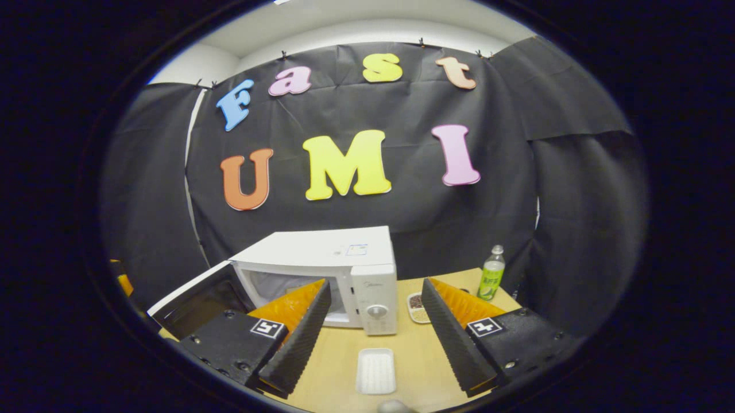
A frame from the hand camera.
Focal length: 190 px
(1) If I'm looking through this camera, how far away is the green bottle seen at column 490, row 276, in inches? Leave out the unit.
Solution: 15.3
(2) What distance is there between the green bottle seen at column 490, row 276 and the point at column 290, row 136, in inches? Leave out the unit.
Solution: 37.4
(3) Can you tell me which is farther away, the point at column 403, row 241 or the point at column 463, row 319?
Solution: point at column 403, row 241
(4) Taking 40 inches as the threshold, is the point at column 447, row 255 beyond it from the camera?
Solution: No.
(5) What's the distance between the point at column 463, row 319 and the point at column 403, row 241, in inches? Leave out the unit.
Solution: 26.5
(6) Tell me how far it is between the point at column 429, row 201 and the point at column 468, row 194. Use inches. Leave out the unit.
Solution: 7.0
